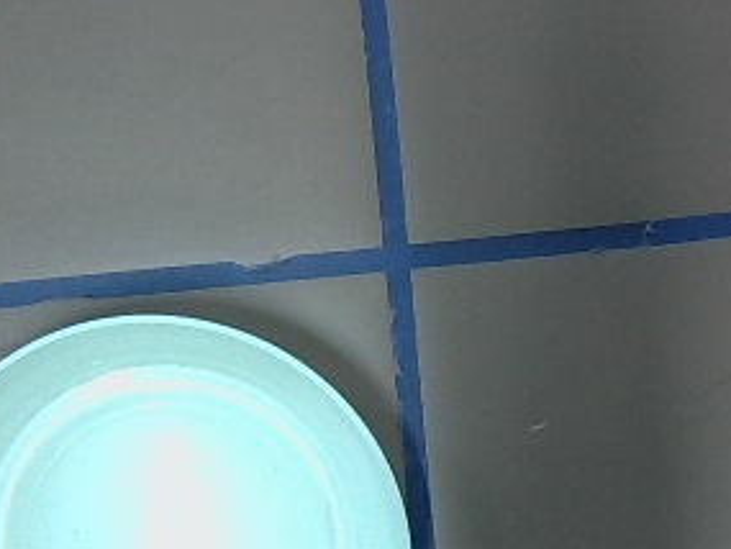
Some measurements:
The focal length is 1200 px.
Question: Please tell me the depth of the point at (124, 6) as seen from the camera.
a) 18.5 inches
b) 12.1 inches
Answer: a)

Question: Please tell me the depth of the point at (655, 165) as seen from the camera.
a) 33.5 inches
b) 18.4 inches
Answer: b)

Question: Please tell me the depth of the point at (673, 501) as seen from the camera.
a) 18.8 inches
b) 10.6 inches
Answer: a)

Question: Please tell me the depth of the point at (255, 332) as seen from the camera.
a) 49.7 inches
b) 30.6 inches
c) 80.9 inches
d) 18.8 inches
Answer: d)

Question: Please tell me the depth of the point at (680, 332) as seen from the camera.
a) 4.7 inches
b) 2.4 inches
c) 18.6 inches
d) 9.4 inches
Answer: c)

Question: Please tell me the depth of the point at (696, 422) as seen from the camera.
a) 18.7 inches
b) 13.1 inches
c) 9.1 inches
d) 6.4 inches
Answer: a)

